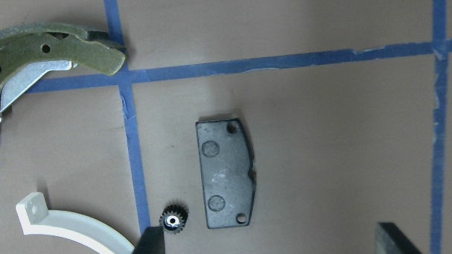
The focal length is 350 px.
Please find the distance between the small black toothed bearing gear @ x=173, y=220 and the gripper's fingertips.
5.6 inches

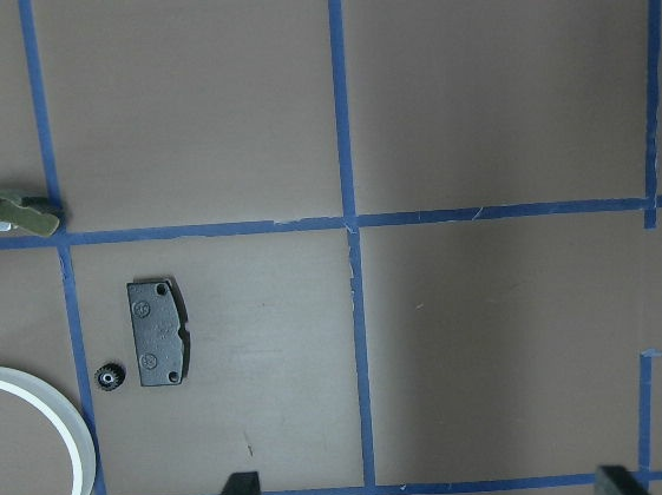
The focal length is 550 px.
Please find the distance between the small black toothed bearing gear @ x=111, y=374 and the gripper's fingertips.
15.1 inches

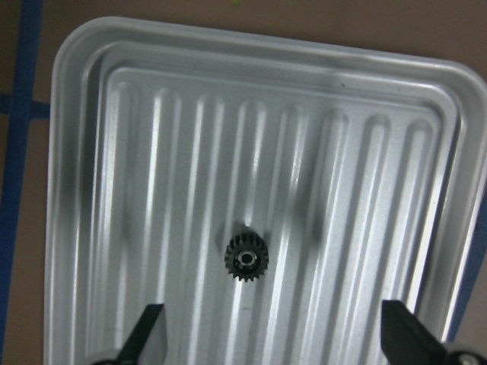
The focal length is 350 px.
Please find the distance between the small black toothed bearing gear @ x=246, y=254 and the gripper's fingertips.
1.1 inches

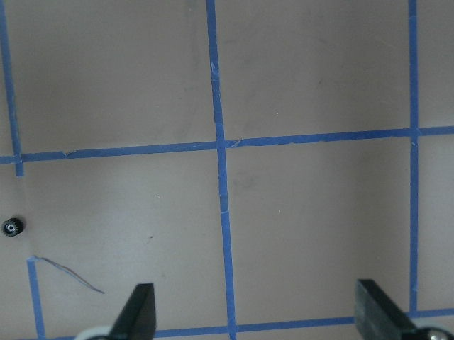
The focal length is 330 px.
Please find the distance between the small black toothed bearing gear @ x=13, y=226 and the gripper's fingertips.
14.3 inches

